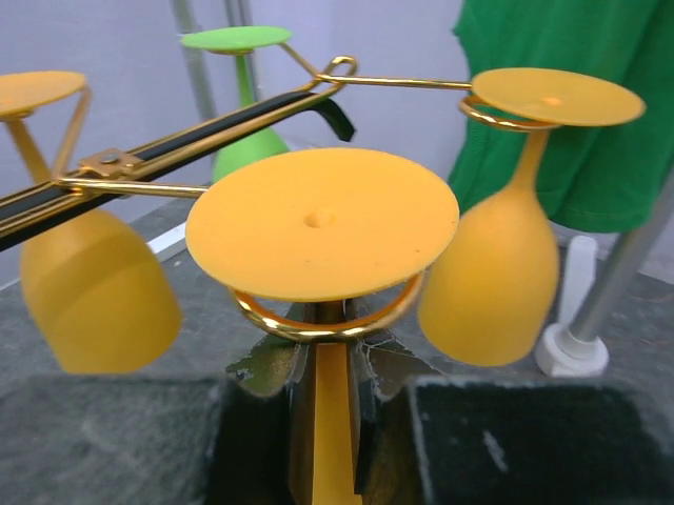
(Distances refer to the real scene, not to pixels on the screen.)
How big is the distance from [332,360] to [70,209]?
0.107 m

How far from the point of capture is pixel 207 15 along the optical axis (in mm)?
693

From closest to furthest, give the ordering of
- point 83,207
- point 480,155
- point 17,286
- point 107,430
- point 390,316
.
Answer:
point 107,430 < point 390,316 < point 83,207 < point 480,155 < point 17,286

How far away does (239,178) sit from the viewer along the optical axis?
0.129 meters

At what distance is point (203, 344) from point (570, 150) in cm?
38.1

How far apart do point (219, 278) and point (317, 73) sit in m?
0.185

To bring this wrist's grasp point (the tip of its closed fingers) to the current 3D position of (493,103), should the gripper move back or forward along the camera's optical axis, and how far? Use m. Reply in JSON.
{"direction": "forward", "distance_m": 0.037}

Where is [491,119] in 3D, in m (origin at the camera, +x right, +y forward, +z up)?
(0.072, 0.190, 0.062)

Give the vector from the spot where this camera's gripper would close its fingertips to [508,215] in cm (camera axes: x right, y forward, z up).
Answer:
(9.8, 8.1, 3.9)

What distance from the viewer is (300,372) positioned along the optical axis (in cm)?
7.7

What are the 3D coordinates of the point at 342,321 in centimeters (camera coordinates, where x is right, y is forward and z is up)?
(0.2, 11.2, -1.8)

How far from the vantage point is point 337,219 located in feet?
0.370

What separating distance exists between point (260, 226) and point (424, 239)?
0.142ft

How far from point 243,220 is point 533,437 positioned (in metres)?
0.093

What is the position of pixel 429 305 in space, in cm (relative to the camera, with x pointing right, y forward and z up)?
(6.2, 27.4, -3.5)

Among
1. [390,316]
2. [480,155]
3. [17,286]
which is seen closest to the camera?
[390,316]

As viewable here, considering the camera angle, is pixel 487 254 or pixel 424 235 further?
pixel 487 254

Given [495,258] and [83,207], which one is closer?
[83,207]

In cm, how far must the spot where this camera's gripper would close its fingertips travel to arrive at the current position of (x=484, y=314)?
13.1

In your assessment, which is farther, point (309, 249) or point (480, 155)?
point (480, 155)

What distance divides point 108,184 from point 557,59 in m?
0.233

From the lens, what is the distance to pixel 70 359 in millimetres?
255

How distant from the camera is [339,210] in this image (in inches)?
4.55

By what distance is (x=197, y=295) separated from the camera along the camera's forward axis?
0.501 metres

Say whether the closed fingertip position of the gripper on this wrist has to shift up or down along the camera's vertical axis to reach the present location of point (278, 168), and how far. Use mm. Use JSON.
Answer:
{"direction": "up", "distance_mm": 44}

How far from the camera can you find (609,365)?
1.295 feet

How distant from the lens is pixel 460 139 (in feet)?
1.862
